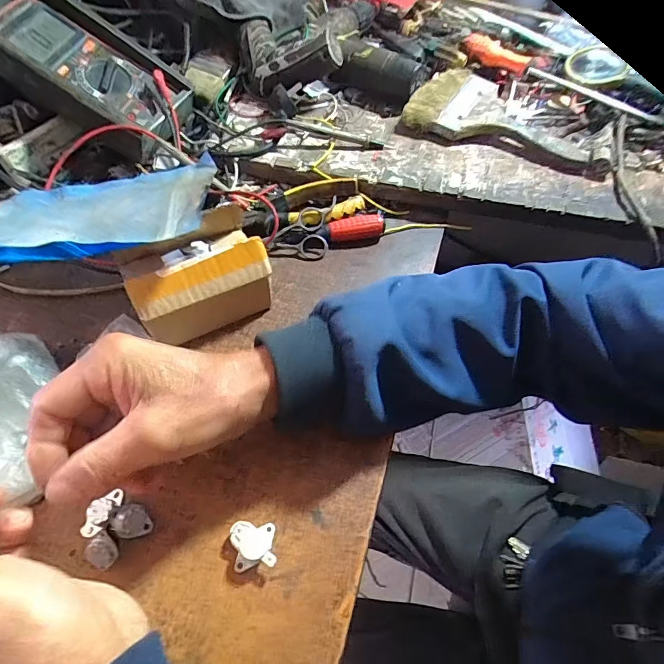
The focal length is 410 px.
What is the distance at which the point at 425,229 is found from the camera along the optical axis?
0.454 metres

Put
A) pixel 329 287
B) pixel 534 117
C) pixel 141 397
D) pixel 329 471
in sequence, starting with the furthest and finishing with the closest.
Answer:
1. pixel 534 117
2. pixel 329 287
3. pixel 329 471
4. pixel 141 397

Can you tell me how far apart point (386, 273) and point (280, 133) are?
21.4cm

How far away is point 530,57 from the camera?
55.4 cm

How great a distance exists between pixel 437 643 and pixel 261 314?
45.1 cm

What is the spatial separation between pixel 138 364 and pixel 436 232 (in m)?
0.344

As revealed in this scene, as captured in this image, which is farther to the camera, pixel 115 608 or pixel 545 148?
pixel 545 148

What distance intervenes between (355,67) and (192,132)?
0.762 feet

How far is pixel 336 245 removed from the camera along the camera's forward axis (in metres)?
0.429

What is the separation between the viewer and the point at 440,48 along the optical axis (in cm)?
60.7

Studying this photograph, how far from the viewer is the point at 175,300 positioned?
0.317 metres

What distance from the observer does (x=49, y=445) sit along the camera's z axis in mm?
220

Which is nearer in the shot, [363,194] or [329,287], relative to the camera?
[329,287]

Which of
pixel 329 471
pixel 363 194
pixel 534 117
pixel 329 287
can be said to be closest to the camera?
pixel 329 471

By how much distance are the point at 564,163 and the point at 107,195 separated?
480 mm

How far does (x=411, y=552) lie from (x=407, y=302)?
0.452 metres

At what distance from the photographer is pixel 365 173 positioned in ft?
1.503

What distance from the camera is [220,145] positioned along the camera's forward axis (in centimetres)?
47.7

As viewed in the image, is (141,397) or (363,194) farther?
(363,194)

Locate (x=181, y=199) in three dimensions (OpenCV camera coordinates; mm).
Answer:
(-117, -103, 319)

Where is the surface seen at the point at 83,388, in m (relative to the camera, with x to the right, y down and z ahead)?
(-0.132, 0.030, 0.219)

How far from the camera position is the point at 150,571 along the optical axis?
258 millimetres

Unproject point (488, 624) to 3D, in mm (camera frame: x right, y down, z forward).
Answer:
(180, 338, 473)
